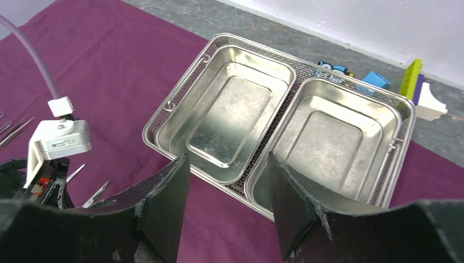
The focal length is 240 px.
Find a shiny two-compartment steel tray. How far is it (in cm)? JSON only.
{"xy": [340, 137], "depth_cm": 39.5}
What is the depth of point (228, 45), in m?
0.443
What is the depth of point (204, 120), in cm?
43.5
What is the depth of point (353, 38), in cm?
48.1
